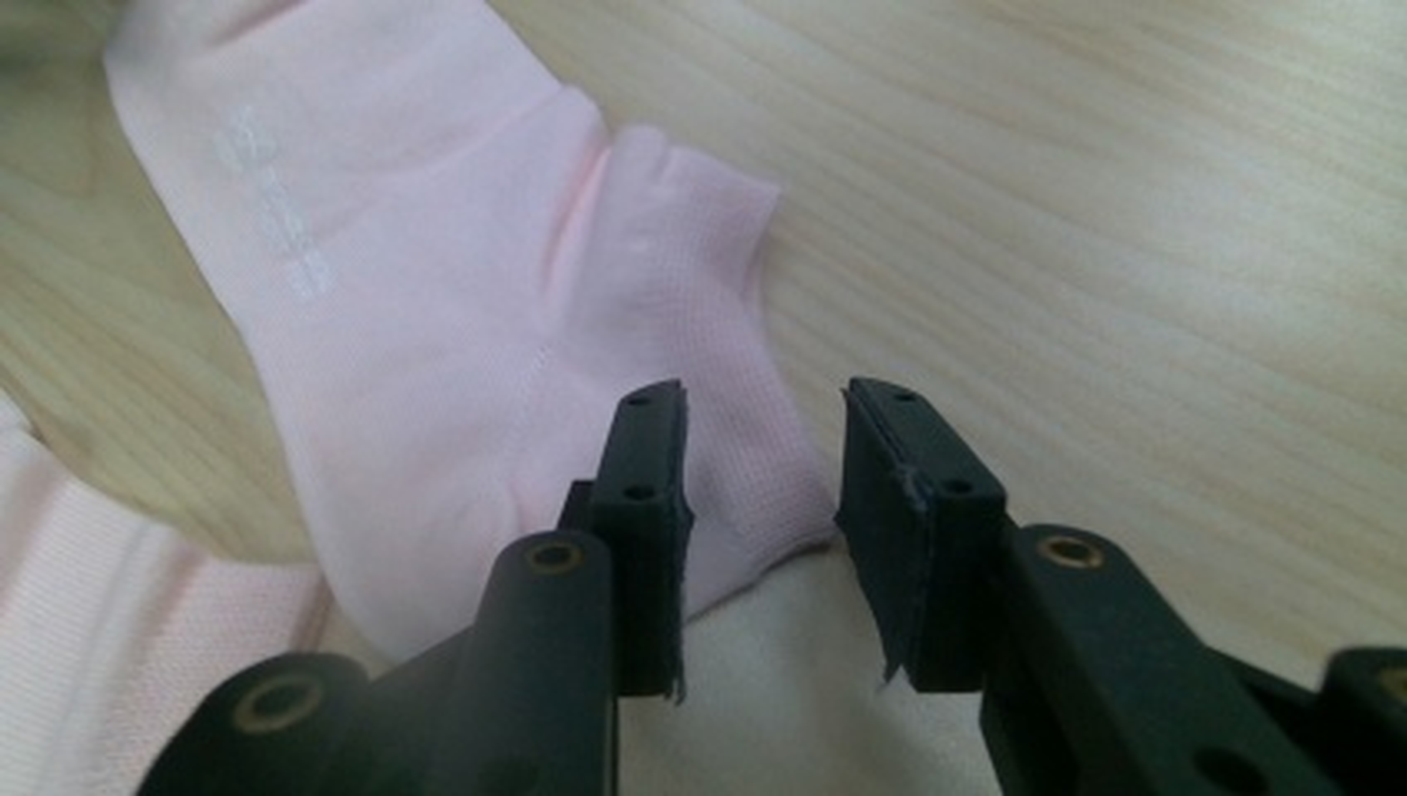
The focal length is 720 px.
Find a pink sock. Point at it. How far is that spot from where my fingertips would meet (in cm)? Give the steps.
Where the fingertips would meet: pixel (759, 439), depth ≈ 11.2 cm
Pink sock: pixel (476, 266), depth ≈ 13.5 cm
Ahead = object depth − fingertip depth = 13.5 − 11.2 = 2.3 cm
Right of the fingertips ≈ -5.1 cm
Down from the fingertips ≈ -3.1 cm
Distance = √(ahead² + right² + down²) = √(2.3² + (-5.1)² + (-3.1)²) = 6.4 cm
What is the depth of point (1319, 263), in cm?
14.0
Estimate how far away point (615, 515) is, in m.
0.07
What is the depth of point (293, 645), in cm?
10.4
